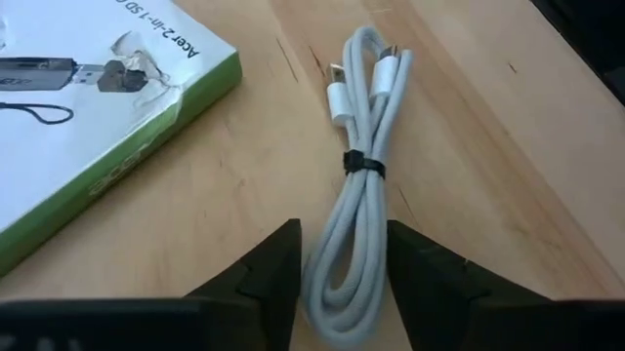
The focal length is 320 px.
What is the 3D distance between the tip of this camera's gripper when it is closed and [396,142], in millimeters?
43

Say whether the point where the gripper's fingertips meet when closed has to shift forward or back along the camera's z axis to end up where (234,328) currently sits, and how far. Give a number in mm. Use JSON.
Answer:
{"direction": "back", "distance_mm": 66}

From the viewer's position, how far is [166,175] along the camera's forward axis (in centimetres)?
10.5

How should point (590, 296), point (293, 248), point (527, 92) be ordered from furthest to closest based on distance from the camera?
point (527, 92) > point (590, 296) > point (293, 248)

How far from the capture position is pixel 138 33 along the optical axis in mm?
108

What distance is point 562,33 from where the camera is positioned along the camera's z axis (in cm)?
16.3

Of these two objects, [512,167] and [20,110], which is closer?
[20,110]

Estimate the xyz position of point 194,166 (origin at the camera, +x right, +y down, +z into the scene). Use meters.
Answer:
(-0.040, -0.004, 0.106)

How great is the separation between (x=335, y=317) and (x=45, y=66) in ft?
0.388

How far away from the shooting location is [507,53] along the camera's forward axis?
0.153 metres

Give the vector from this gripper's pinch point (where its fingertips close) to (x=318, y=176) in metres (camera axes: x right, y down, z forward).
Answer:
(-0.009, -0.020, 0.001)

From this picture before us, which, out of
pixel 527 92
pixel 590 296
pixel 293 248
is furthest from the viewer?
pixel 527 92

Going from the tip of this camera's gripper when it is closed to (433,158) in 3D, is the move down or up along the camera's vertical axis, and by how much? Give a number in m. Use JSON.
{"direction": "up", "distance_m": 0.027}

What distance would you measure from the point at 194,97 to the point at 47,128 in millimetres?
43

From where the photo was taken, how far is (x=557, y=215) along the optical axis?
12.3 cm

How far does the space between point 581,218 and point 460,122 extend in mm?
60

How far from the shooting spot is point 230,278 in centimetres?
6.5

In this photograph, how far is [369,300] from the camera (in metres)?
0.091

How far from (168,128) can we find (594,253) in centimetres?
16.3

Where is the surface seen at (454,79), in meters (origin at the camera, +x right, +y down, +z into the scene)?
(0.063, -0.045, 0.141)

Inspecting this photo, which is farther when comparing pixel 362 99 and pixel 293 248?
pixel 362 99

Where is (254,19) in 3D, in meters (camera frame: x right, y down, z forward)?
(-0.027, -0.070, 0.138)

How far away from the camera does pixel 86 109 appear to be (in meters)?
0.097

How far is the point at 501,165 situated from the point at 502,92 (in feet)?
0.125

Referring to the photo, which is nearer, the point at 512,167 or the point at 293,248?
the point at 293,248

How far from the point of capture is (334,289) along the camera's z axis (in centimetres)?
9.7
